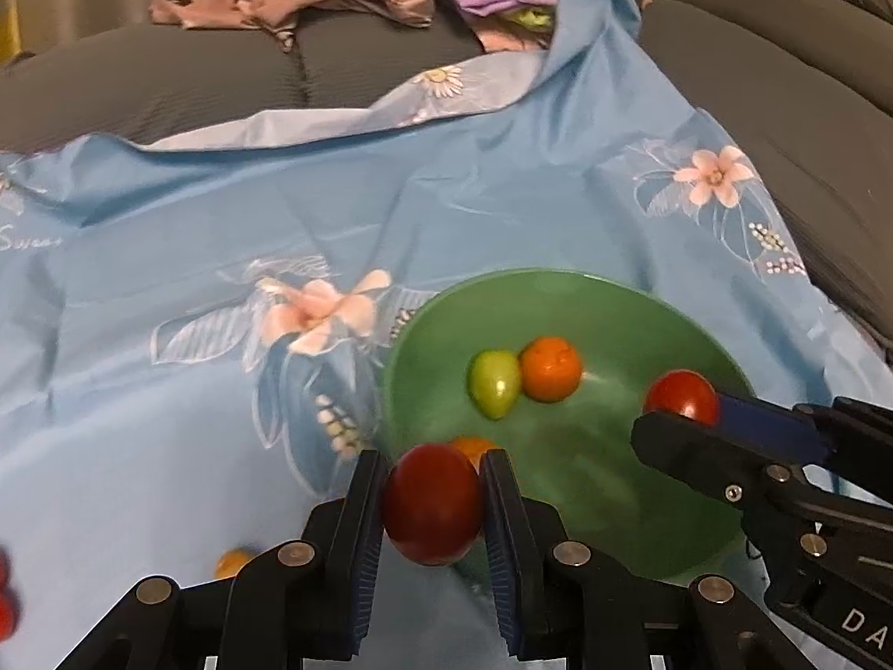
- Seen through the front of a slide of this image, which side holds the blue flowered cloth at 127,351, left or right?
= left
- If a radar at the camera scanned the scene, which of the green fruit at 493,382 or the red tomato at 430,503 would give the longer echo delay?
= the green fruit
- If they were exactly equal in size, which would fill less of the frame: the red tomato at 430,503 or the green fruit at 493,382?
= the green fruit
